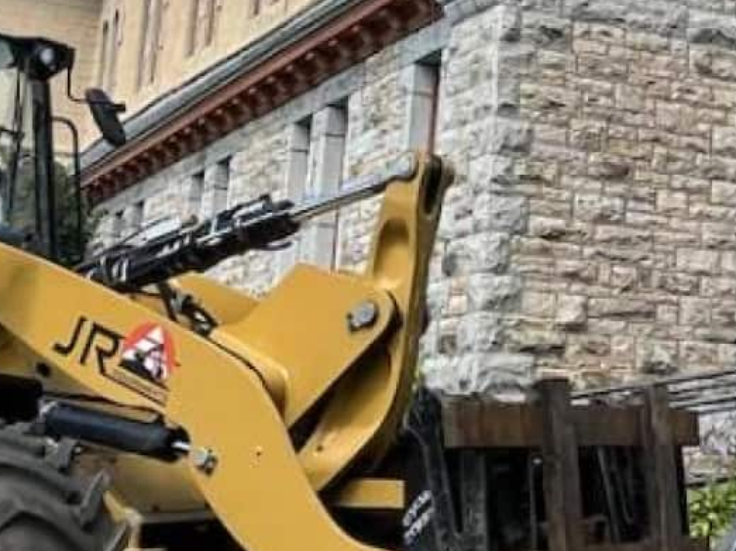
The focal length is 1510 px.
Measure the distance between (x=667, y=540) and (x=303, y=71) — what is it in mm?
14572

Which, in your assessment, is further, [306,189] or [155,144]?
[155,144]

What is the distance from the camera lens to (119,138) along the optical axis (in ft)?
20.6

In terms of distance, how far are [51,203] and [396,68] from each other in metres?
9.81

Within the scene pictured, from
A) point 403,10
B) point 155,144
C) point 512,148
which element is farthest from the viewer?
point 155,144

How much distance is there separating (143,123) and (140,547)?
20.5m

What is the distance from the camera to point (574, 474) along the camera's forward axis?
4.30 m

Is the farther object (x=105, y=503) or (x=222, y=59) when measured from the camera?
(x=222, y=59)

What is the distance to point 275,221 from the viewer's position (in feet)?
16.1

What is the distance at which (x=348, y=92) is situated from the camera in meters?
17.6

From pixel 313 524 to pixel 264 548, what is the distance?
0.18 meters

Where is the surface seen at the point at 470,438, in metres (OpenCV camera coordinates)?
(0.28, 0.45, 4.19)

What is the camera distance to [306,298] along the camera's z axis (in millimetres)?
4957

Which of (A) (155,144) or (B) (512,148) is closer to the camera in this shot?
(B) (512,148)

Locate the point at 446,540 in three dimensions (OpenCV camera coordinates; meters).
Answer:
(0.22, 0.72, 4.21)

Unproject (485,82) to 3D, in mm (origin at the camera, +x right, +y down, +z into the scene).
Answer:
(1047, -1716, 13317)

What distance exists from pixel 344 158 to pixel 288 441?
13393 mm

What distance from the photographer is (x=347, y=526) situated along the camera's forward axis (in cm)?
483

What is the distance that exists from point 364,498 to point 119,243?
157 centimetres

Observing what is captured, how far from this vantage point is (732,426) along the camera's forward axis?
527 inches

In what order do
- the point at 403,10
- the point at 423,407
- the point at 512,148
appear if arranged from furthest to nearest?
1. the point at 403,10
2. the point at 512,148
3. the point at 423,407

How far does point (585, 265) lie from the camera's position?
1330 cm

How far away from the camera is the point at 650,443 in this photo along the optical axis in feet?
15.5
